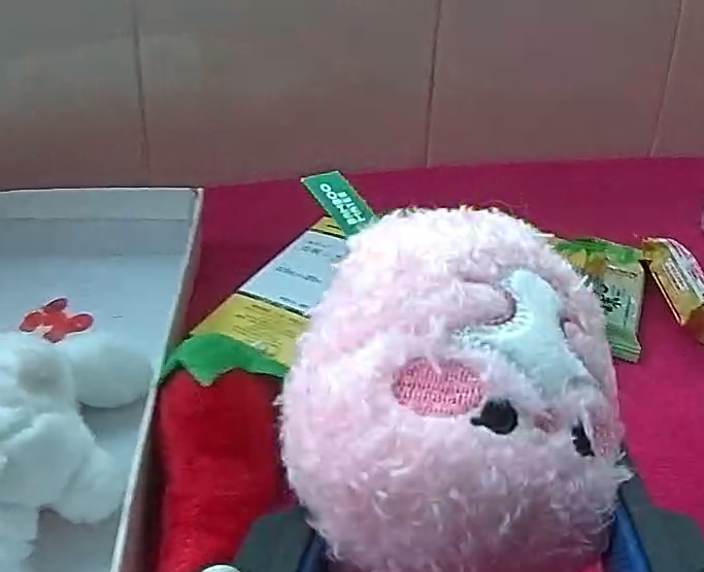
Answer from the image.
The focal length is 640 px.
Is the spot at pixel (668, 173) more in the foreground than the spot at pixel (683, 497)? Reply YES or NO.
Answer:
NO
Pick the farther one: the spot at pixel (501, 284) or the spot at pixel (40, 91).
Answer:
spot at pixel (40, 91)
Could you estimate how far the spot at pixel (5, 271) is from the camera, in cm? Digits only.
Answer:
33.8
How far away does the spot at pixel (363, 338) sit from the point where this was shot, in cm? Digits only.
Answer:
9.4
